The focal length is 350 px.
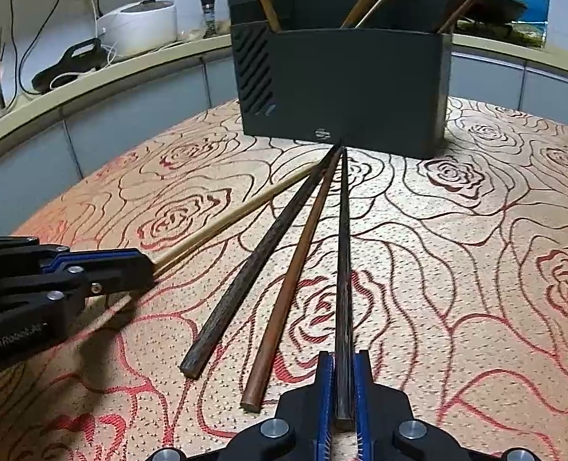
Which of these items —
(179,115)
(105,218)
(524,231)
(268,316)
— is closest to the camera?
(268,316)

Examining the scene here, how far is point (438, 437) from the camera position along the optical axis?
60 mm

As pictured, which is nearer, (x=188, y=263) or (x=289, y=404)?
(x=289, y=404)

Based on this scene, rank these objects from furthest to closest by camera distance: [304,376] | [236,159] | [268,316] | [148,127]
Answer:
1. [148,127]
2. [236,159]
3. [268,316]
4. [304,376]

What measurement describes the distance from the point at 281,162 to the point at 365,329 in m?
0.191

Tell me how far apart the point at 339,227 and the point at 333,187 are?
0.055 metres

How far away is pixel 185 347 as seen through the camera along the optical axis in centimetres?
14.6

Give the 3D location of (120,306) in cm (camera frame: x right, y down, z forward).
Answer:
(-9.2, 3.8, 17.4)

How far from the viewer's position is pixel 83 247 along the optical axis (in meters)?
0.232

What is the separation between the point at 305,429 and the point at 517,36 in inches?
65.21

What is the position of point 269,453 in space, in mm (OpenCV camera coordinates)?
(-5, 47, 63)

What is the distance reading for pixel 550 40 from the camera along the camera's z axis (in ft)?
3.277

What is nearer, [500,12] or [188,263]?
[188,263]

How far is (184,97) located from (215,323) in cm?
86.5

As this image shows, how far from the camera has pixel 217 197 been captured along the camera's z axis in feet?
0.854

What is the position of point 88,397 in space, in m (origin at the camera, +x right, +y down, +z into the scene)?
(-0.093, 0.070, 0.126)

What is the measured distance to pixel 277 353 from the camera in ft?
0.450

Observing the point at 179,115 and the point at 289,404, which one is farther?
the point at 179,115

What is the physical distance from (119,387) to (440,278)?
16.4cm

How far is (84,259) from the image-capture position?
0.154 metres

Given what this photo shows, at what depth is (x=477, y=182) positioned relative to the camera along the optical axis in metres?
0.242

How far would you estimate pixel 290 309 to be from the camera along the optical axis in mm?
157

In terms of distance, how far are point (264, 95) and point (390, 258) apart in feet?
0.772
